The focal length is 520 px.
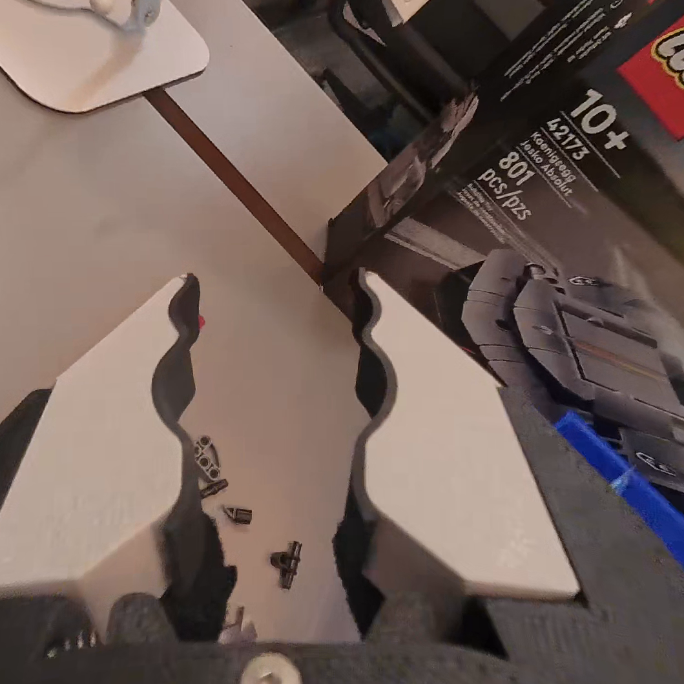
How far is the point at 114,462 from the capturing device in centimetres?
7.4

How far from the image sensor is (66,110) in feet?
0.999

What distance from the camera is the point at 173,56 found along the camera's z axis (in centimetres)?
37.8

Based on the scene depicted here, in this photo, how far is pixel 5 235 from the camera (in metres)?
0.257

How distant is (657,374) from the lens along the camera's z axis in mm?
299

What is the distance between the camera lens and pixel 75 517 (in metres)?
0.066

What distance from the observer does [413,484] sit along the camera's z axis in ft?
0.254

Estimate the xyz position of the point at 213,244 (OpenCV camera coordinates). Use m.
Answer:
(-0.088, -0.066, 0.338)

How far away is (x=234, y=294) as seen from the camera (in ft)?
1.091

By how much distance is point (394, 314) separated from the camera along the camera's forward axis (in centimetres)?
11.6

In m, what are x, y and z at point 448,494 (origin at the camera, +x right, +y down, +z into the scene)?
(0.014, 0.021, 0.076)
